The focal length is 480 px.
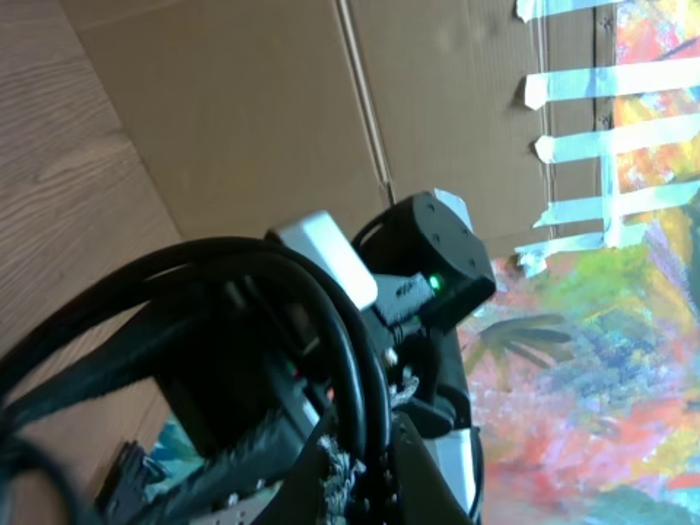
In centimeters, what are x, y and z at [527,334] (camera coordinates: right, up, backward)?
(42.3, -17.2, -110.4)

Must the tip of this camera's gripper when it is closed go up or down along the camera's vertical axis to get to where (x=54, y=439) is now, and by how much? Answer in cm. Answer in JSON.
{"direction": "down", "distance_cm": 18.4}

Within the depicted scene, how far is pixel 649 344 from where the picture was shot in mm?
1094

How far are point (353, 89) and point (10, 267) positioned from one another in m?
0.57

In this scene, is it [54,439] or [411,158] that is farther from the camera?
[411,158]

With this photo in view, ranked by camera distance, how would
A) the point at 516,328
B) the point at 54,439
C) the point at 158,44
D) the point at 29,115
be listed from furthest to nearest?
the point at 516,328 → the point at 158,44 → the point at 29,115 → the point at 54,439

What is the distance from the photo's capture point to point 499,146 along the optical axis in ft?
2.89

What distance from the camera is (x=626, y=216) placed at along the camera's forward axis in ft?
3.08

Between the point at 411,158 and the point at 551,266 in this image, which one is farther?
the point at 551,266

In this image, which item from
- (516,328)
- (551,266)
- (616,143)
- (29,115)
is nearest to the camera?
(29,115)

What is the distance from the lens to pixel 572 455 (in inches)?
50.80

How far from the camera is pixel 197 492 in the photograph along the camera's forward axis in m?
0.17

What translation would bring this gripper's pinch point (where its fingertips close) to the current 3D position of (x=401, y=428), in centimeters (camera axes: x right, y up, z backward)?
(0.5, 0.5, 1.2)

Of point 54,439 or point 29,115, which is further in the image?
point 29,115

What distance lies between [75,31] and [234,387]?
0.83 m

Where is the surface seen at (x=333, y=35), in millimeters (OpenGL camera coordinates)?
(-27, 380, -794)

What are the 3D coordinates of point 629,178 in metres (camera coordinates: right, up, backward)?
(0.551, 0.165, -0.900)

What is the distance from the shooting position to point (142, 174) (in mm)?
902

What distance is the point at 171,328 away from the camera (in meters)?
0.19

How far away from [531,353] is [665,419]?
17.49 inches

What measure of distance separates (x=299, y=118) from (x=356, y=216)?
0.22 metres

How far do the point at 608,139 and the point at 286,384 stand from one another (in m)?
0.88

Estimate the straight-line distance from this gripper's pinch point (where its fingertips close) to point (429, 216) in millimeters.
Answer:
180

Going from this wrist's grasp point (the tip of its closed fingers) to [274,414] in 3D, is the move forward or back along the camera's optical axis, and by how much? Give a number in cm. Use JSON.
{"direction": "forward", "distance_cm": 10.4}

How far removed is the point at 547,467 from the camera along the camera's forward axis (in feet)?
4.32

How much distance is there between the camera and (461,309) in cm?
27.1

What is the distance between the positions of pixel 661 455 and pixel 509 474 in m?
0.42
